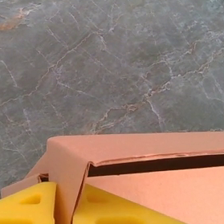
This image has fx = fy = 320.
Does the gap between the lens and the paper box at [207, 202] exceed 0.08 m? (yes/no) yes
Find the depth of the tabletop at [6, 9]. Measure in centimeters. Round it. roughly 22 cm
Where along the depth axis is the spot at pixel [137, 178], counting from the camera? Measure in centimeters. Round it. roughly 13 cm
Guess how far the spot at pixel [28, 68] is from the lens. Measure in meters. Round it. roughly 0.22 m
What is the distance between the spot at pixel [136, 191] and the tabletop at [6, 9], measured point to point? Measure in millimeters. roughly 165 mm
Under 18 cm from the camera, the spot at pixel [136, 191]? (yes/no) yes
